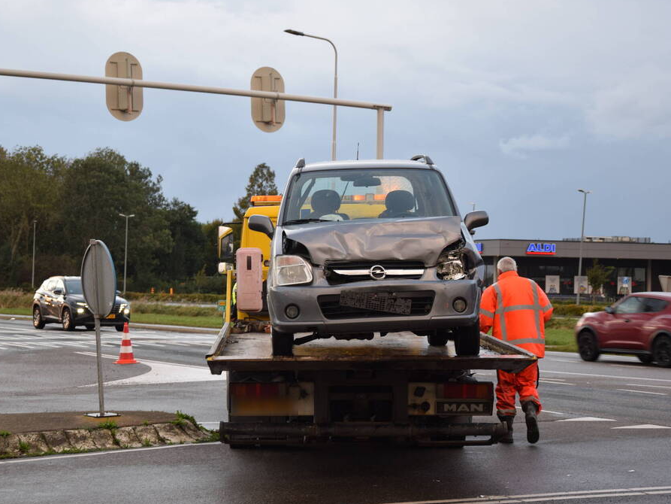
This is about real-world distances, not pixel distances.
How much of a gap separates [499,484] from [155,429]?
3.64m

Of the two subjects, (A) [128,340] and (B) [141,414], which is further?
(A) [128,340]

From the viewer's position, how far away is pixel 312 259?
23.7ft

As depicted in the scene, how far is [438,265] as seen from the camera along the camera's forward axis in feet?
23.6

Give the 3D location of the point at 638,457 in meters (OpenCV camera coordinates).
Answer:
(2.63, 1.79, 8.55)

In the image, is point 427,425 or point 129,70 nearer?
point 427,425

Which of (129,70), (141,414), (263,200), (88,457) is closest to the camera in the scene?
(88,457)

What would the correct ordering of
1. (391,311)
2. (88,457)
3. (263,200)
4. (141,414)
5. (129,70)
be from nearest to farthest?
(391,311) < (88,457) < (141,414) < (263,200) < (129,70)

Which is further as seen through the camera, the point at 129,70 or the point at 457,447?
the point at 129,70

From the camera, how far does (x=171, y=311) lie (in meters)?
47.4

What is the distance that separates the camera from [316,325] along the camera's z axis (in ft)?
23.0

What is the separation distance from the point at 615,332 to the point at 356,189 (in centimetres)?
1384

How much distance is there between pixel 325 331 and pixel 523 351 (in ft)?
5.21

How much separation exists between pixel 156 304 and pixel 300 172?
42728 mm

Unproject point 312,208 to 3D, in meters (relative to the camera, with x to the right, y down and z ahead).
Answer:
(-0.19, -0.37, 8.45)

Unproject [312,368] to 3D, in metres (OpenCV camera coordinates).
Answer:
(-0.16, 0.82, 6.96)

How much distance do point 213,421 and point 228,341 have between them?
7.95 feet

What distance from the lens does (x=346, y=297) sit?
22.9 feet

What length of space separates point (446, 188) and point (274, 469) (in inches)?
113

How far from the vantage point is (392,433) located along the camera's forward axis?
7.07m

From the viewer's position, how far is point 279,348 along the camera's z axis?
289 inches

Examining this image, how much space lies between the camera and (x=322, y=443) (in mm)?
7362

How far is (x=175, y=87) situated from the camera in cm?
1945
